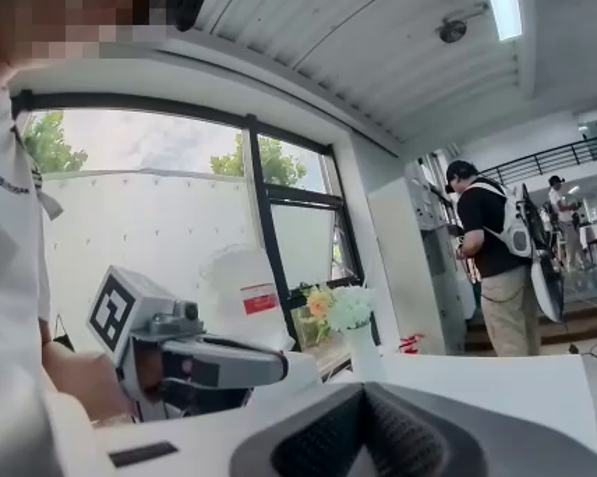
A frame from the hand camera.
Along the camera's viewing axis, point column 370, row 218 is 188 cm out.
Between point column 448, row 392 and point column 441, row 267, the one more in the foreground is point column 448, row 392.
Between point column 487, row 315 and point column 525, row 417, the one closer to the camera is point column 525, row 417.
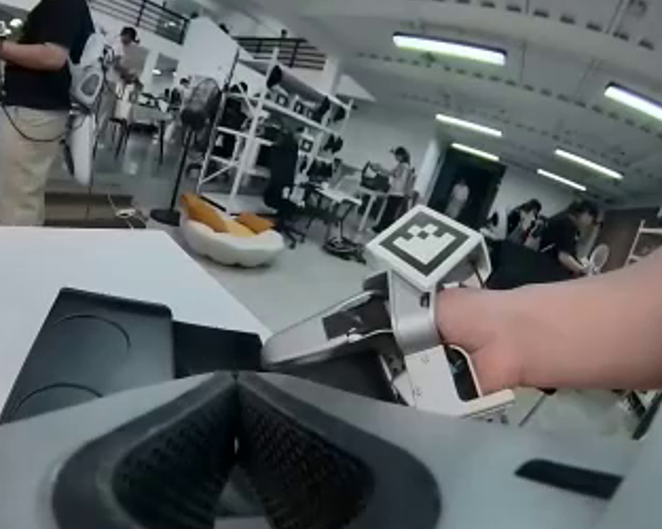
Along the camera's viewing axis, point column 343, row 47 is 442 cm out.
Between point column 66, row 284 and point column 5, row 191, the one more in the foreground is point column 66, row 284.
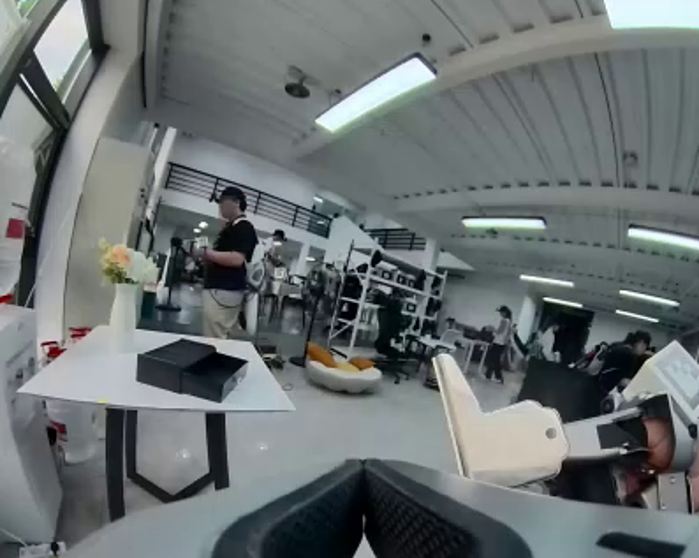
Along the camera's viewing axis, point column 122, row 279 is 73 cm out.
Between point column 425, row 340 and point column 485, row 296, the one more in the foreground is point column 425, row 340.
